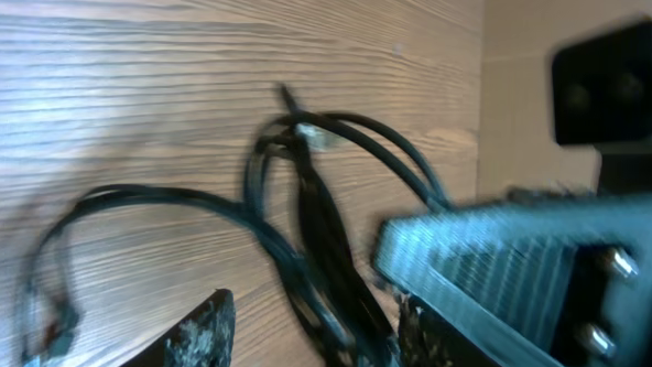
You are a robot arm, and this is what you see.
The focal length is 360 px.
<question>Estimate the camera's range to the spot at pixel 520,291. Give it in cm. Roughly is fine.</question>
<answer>10cm</answer>
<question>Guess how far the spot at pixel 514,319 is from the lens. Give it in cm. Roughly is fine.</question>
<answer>10cm</answer>
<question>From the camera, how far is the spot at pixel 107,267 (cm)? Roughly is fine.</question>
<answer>29cm</answer>
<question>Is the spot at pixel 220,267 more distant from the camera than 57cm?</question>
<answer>no</answer>
